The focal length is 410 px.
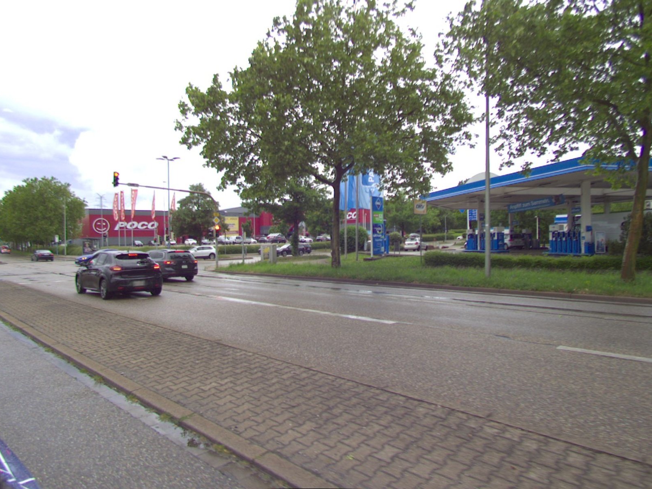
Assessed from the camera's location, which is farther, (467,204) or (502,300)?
(467,204)

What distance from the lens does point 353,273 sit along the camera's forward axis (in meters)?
18.3

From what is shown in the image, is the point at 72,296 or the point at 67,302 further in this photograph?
the point at 72,296

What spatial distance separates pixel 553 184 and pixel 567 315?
21.5 metres

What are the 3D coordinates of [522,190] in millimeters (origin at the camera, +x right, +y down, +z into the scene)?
(14396, -3893, 30192)

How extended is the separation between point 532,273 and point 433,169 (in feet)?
26.4

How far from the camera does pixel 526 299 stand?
11.7 m

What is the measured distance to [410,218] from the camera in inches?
2250

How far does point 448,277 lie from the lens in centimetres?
1525

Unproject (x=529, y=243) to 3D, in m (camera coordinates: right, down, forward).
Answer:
(20.51, -0.10, 41.51)

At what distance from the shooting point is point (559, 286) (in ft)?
41.1

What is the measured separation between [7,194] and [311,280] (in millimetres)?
75673

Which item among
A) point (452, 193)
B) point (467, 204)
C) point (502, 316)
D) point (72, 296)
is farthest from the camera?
point (467, 204)

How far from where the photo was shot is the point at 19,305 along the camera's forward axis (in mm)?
10793

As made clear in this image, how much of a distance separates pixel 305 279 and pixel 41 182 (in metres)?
73.4

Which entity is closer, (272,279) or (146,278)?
(146,278)

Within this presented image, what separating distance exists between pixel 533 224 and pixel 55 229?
80567mm

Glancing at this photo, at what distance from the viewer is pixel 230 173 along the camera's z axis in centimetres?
1757

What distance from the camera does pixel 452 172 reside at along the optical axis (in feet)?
64.0

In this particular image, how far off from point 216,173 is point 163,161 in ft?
89.6

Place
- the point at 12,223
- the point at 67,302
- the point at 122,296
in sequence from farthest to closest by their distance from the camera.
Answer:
the point at 12,223, the point at 122,296, the point at 67,302

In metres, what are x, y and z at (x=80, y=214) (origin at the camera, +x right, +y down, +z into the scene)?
(-46.92, -5.60, 76.68)

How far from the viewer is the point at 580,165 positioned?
2085 cm
